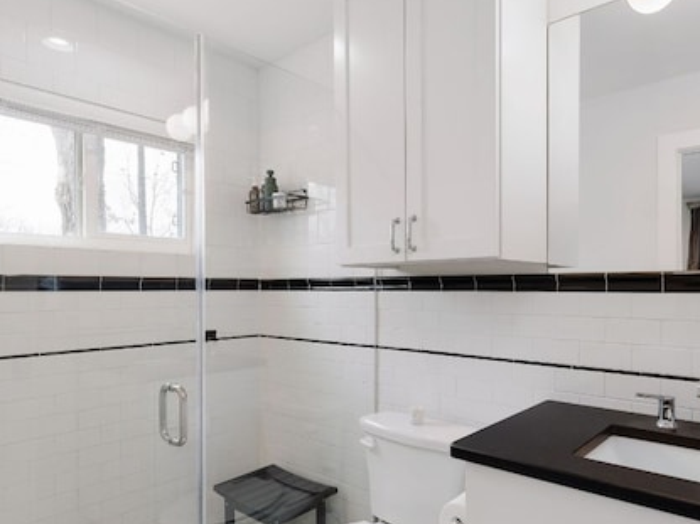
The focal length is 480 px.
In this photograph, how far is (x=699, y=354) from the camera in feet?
3.93

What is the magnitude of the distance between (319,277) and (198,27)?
1290 mm

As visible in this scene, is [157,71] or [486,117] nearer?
[486,117]

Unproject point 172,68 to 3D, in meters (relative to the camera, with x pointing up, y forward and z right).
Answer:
(0.80, 2.19, -0.71)

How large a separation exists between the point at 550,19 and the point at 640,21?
27 cm

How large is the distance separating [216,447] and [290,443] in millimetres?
314

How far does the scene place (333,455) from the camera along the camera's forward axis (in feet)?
6.94

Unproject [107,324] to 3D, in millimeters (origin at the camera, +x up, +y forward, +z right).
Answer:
(-254, 2042, -938)

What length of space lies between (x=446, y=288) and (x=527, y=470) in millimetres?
944

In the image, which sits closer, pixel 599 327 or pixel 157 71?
pixel 599 327

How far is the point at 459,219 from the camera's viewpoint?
4.60 ft

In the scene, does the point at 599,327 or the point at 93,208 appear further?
the point at 93,208

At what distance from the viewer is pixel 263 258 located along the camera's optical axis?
2188 millimetres

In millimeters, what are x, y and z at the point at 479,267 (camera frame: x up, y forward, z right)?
(-18, 1563, 437)

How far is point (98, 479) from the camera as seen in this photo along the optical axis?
198cm

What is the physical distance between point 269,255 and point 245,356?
450mm

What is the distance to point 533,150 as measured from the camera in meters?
1.43

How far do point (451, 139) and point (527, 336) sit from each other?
0.70 meters

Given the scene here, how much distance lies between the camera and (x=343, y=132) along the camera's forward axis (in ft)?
5.83

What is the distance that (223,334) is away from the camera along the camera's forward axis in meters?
2.03

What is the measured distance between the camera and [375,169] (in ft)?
5.44
